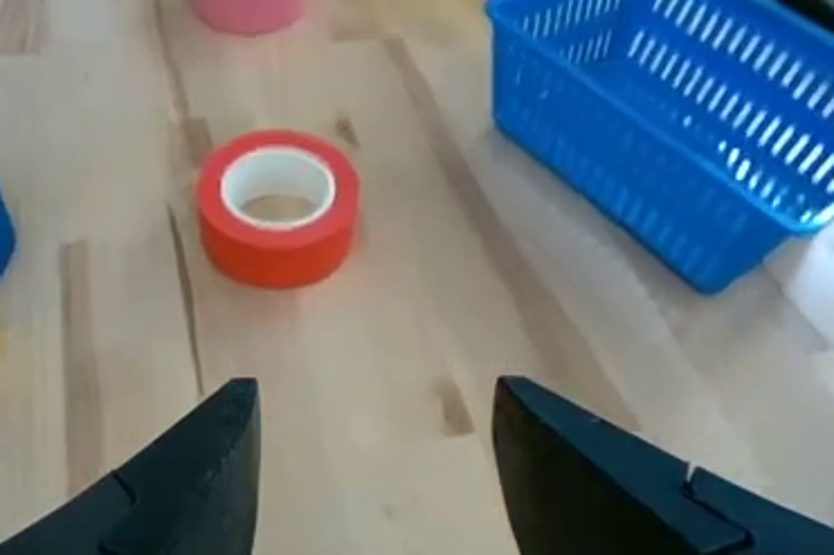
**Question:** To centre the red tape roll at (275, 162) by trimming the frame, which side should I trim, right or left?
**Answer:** right

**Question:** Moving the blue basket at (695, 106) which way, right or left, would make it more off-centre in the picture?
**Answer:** right

